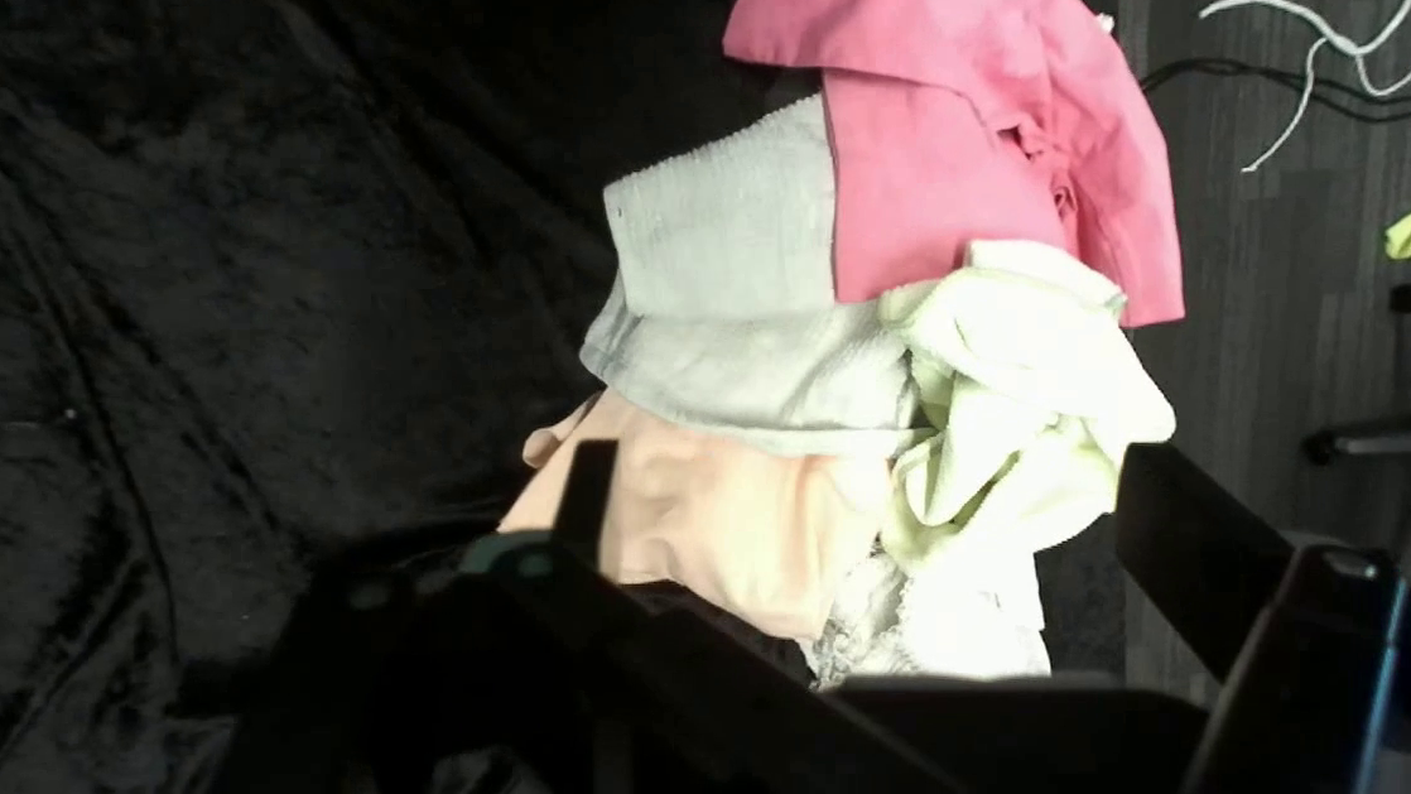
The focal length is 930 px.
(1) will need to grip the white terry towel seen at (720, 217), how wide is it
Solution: 11.0 cm
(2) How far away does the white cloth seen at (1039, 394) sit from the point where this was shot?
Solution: 43.3 cm
